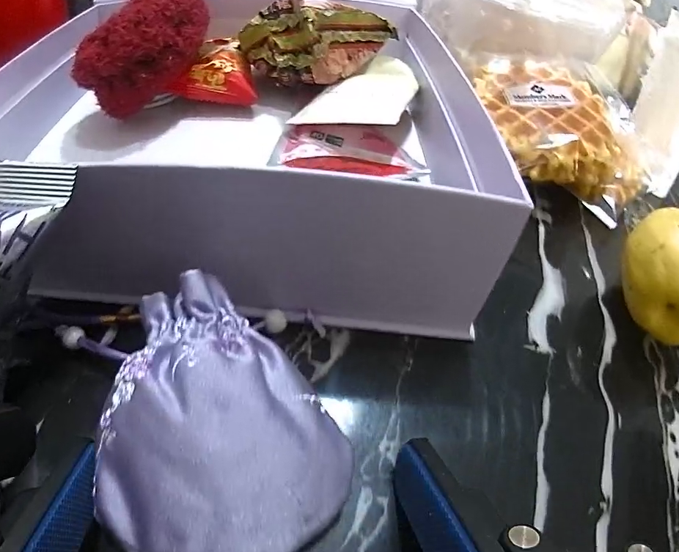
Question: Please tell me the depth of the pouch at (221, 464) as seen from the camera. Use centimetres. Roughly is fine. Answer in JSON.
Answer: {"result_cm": 9}

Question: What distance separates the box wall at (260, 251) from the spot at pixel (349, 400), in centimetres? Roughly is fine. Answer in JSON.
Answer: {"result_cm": 5}

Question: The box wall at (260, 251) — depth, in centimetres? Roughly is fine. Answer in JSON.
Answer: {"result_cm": 13}

